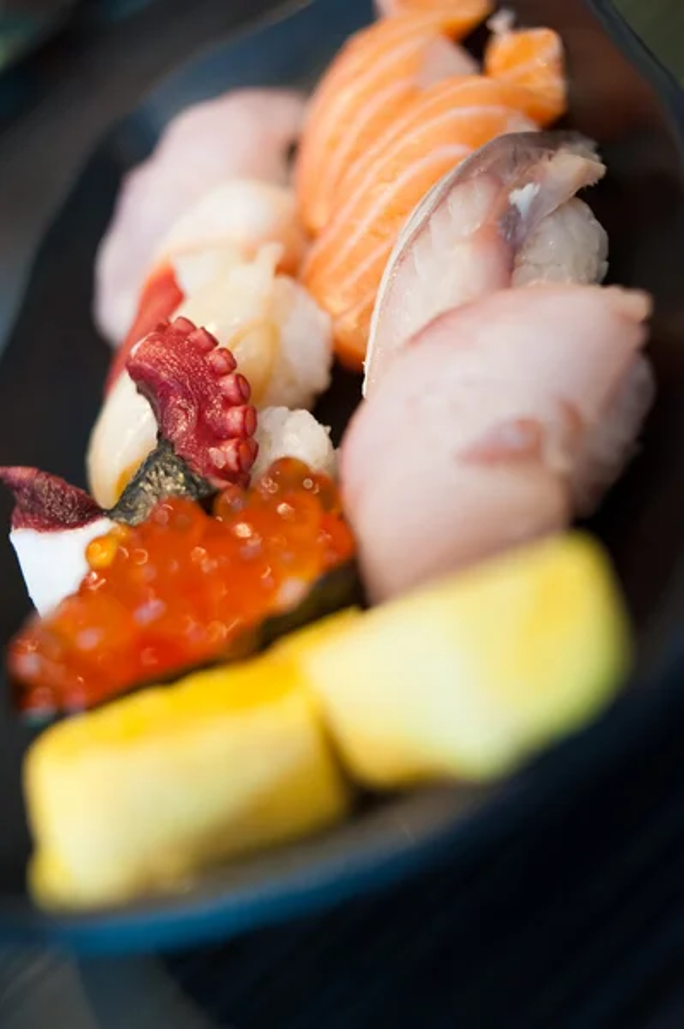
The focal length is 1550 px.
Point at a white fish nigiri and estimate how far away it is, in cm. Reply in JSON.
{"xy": [492, 429], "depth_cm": 21.1}
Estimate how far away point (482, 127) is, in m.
0.269
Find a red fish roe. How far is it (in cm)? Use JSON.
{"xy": [180, 589], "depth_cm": 22.2}
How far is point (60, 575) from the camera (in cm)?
24.5
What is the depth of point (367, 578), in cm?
22.4
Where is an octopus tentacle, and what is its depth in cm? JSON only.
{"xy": [198, 400], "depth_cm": 24.7}
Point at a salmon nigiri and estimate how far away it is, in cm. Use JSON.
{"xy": [405, 184], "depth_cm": 26.9}
